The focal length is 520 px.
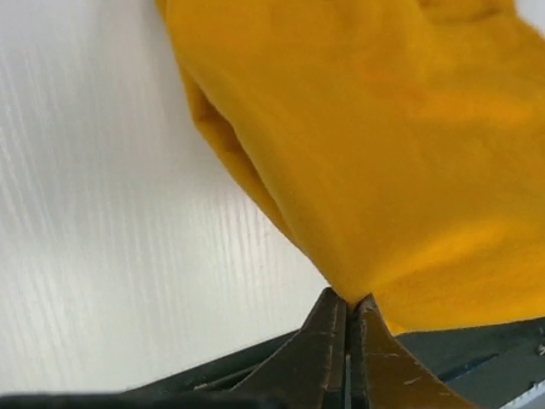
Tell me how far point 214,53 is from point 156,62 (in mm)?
35

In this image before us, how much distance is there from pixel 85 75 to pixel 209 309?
0.13m

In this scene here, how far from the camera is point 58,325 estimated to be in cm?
25.4

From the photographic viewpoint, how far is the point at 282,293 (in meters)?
0.31

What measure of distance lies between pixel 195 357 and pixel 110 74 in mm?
150

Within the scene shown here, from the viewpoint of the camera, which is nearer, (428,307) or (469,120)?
(428,307)

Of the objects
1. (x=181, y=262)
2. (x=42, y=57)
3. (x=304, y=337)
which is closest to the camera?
(x=304, y=337)

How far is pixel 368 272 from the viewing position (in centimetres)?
14.1

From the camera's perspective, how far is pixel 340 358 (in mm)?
91

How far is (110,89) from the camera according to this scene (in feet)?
0.81

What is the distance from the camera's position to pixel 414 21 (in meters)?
0.27

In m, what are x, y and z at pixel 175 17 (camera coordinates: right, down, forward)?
(-0.041, -0.081, 0.238)

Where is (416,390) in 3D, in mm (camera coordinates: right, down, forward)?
(22, 28, 75)

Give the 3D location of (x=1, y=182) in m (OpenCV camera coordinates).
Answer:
(-0.112, -0.008, 0.235)

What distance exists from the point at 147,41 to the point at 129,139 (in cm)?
4.5

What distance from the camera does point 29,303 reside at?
0.811ft

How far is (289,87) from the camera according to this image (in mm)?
231

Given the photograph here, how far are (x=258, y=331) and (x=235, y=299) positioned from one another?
2.6cm

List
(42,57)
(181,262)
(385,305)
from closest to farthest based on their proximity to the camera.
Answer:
1. (385,305)
2. (42,57)
3. (181,262)

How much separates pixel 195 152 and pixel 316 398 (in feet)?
0.68

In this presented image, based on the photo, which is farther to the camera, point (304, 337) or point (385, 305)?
point (385, 305)

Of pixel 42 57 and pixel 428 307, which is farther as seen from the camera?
pixel 42 57

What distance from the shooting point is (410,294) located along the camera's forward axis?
0.15m
